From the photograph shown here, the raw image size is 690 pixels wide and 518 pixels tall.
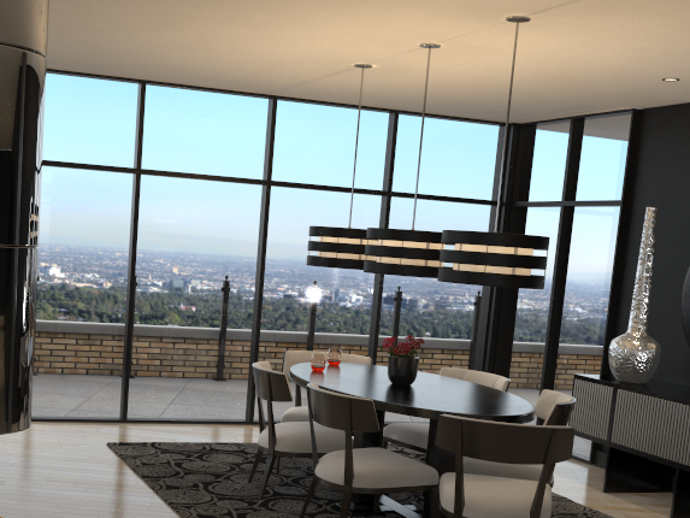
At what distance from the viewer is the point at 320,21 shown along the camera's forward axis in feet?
19.4

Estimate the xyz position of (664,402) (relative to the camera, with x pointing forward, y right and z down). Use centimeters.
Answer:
(700, 204, 93)

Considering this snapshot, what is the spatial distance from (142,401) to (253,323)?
115cm

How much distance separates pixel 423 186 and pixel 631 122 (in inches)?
73.7

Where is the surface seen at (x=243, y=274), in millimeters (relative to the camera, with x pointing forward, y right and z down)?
(8912, -845, 124)

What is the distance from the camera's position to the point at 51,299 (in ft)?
27.2

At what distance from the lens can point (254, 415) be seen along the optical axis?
29.5ft

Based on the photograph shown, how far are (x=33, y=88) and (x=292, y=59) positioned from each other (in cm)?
399

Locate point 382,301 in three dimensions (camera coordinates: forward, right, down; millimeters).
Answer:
(9432, 324, 379)

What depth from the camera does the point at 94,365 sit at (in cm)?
843

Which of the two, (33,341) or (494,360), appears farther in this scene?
(494,360)

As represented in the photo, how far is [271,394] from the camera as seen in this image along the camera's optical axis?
625 cm

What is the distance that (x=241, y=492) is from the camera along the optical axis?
641cm

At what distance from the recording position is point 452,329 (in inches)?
383

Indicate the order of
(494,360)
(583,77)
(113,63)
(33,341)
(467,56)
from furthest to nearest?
(494,360) → (113,63) → (583,77) → (467,56) → (33,341)

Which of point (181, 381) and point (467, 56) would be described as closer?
point (467, 56)

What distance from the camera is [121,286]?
8496 millimetres

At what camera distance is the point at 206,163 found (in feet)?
28.7

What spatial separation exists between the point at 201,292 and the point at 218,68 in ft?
6.44

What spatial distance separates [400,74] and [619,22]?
216cm

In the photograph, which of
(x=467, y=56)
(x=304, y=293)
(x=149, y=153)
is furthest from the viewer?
(x=304, y=293)

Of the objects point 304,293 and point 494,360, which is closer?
point 304,293

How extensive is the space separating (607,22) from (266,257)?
408cm
